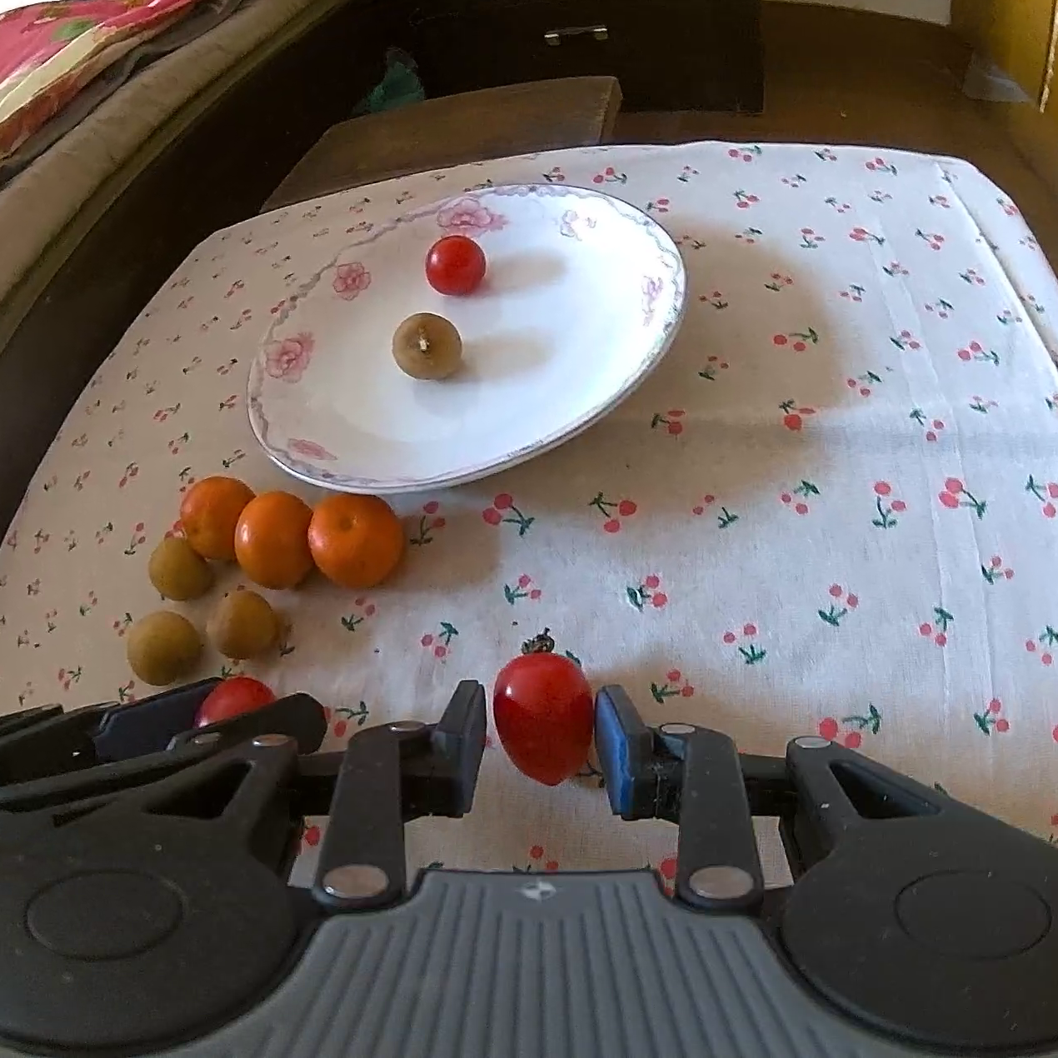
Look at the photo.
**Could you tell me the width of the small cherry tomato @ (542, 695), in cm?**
2.3cm

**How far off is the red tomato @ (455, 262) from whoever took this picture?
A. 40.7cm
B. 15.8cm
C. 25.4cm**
C

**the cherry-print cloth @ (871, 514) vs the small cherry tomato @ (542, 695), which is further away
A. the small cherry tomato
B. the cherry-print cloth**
B

